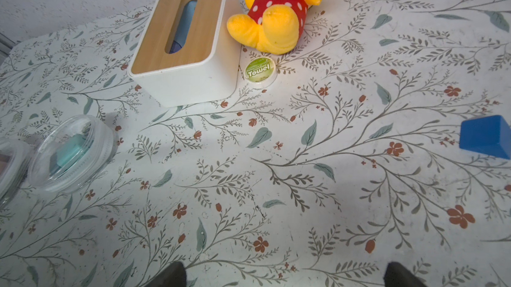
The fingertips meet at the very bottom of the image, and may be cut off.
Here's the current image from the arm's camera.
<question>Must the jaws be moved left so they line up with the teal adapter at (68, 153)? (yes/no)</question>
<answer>yes</answer>
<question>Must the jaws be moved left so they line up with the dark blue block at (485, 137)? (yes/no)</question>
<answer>no</answer>
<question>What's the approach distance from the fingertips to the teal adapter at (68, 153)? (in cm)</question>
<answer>17.5 centimeters</answer>
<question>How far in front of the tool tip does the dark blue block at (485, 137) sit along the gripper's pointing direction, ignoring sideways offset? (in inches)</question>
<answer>4.5 inches</answer>
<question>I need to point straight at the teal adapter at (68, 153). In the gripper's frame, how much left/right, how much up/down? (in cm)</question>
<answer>28.3 centimeters to the left, then 2.5 centimeters down</answer>
